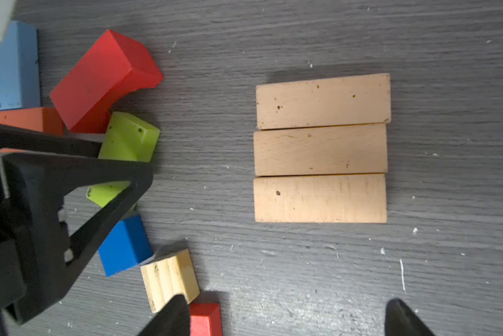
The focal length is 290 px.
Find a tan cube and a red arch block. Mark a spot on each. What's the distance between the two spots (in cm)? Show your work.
Tan cube: pixel (169, 277), depth ~ 18.5 cm
Red arch block: pixel (118, 68), depth ~ 17.1 cm
Difference in the image plane ~ 12.4 cm
Depth difference = 18.5 - 17.1 = 1.4 cm
Total distance = sqrt(difference in the image plane**2 + depth difference**2) = sqrt(12.4**2 + 1.4**2) = 12.5 cm
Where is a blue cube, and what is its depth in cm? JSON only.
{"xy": [126, 248], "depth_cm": 19.2}
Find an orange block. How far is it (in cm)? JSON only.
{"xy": [41, 120], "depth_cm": 19.5}
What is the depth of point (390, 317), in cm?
8.4
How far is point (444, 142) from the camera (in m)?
0.155
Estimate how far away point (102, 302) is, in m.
0.218
